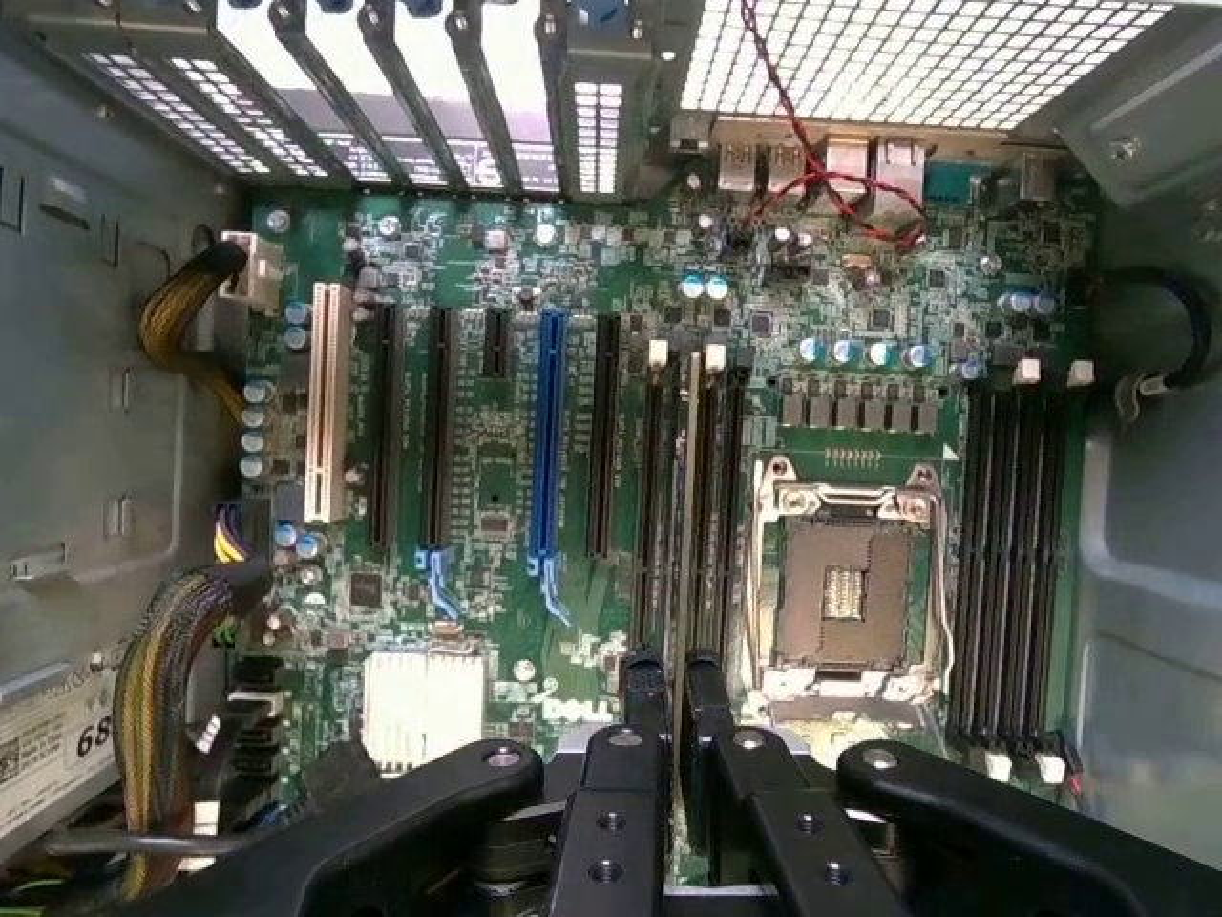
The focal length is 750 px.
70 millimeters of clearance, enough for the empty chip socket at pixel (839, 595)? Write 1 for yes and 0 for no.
1

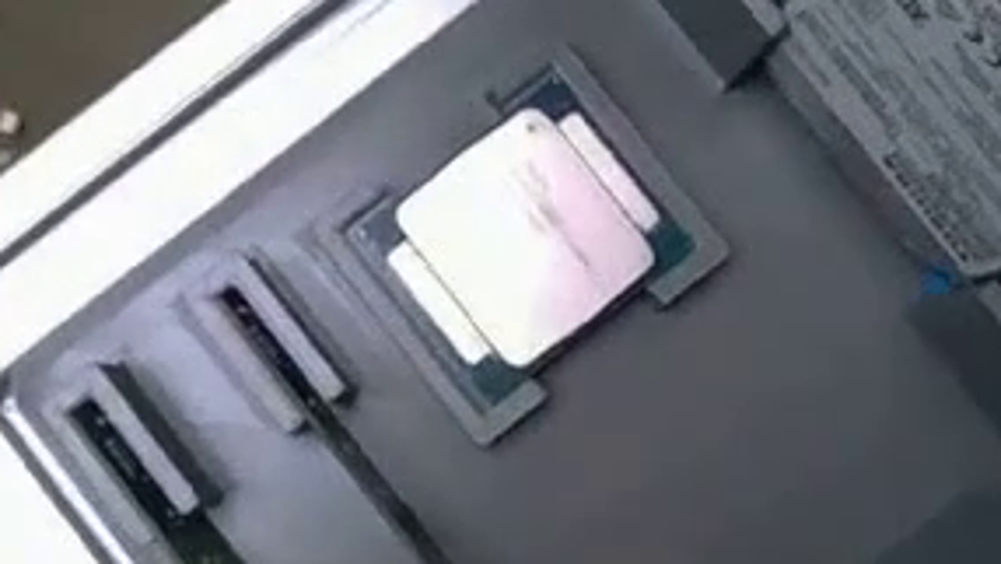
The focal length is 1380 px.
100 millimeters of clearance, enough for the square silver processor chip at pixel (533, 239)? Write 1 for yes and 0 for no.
1

